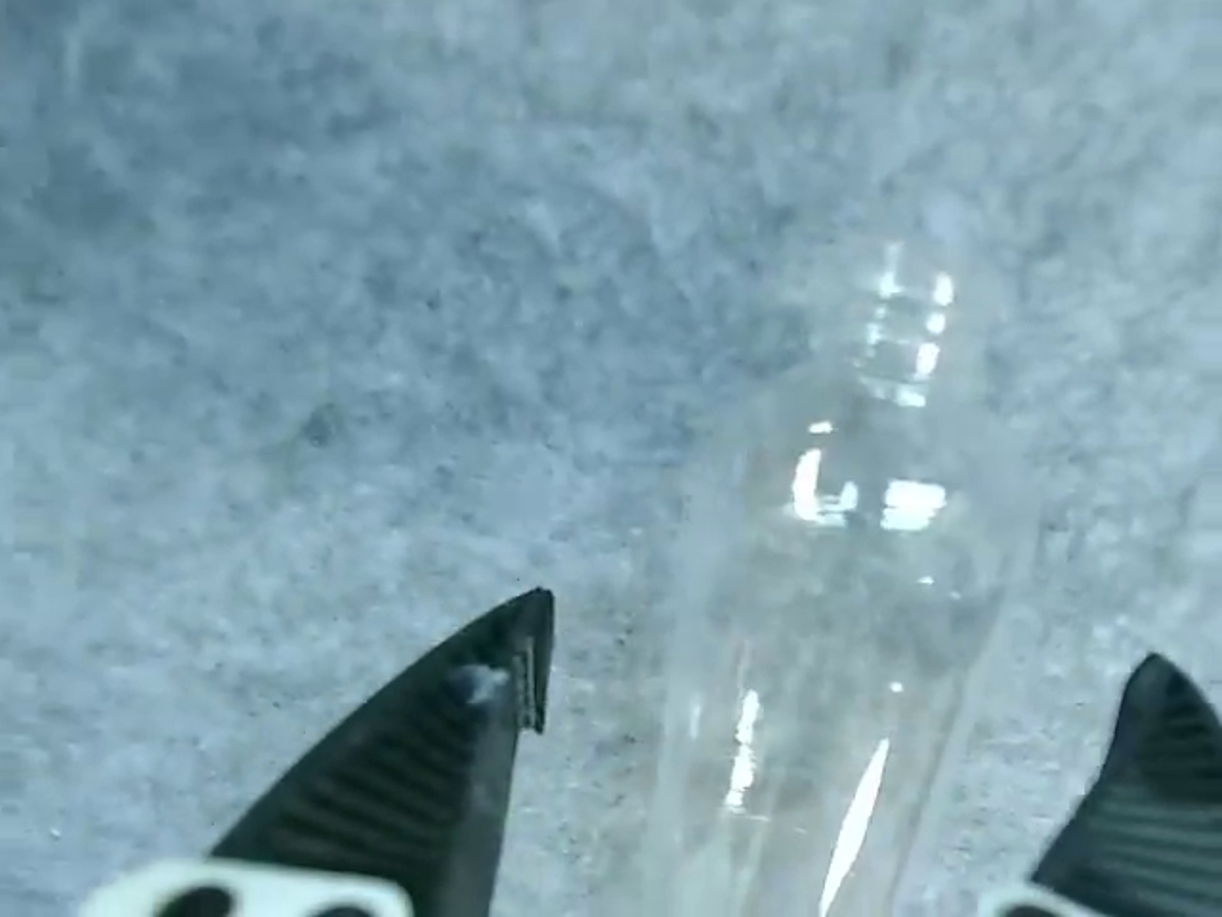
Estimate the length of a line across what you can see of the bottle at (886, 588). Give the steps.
Actual size ≈ 5.3 cm
Endpoints: (674, 568), (1003, 599)
Size in pixels = √((1003 - 674)² + (599 - 568)²) = 330 px
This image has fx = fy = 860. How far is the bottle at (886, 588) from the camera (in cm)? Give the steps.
Depth = focal length · actual size / size in pixels = 860 · 5.3 / 330 = 13.8 cm
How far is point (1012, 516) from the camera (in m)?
0.131
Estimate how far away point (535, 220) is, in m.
0.116
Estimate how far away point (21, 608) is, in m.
0.147
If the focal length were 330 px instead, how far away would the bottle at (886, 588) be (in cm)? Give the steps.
Depth = focal length · actual size / size in pixels = 330 · 5.3 / 330 = 5.3 cm
